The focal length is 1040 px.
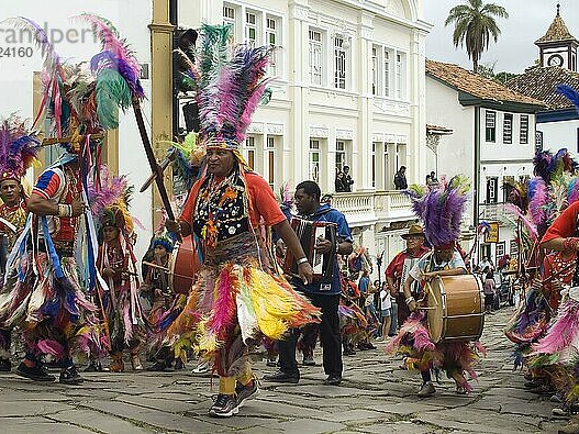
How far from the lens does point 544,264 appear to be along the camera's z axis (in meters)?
9.47

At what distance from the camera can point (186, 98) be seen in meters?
15.0

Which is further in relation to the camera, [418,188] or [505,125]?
[505,125]

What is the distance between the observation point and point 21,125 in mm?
9866

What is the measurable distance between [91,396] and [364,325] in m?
6.60

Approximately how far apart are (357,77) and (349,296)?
19.0m

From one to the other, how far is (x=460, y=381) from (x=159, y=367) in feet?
10.2

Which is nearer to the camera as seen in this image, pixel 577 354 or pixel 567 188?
pixel 577 354

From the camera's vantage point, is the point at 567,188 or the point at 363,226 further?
the point at 363,226

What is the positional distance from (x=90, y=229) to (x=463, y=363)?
343 centimetres

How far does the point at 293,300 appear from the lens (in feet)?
23.6

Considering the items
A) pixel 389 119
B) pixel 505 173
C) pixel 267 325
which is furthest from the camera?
pixel 505 173

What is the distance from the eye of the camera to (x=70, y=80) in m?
8.56

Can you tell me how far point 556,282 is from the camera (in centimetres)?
930

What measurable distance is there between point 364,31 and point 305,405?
2505cm

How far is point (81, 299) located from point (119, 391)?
831 mm

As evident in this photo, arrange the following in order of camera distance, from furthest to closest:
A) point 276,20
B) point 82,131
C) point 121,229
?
point 276,20, point 121,229, point 82,131

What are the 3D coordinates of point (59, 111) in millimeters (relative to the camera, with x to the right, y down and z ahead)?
(-1902, -873, 8612)

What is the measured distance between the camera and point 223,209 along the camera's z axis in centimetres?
734

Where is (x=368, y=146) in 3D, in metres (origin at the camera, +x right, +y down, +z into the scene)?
(2.48, -2.20, 32.67)

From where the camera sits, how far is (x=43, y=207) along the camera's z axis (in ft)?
26.7

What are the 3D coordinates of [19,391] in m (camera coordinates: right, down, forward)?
(-2.08, 1.34, 8.00)

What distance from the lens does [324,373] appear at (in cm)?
1030
